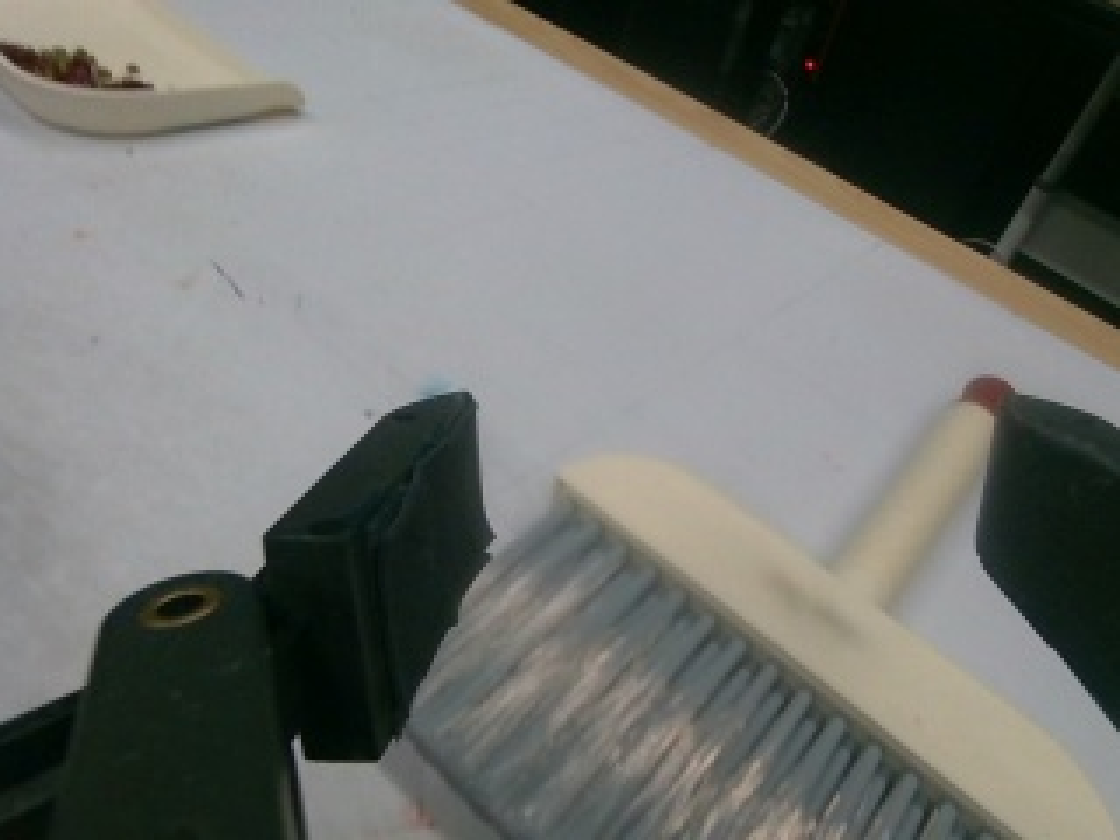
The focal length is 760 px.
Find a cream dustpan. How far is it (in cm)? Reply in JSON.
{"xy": [204, 92], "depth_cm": 32.1}
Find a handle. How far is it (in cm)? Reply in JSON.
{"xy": [880, 558], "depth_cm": 22.0}
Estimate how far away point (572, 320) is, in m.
0.297
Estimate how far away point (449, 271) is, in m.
0.299
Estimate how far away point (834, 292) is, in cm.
36.2
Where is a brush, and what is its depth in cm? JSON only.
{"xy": [684, 691], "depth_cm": 17.5}
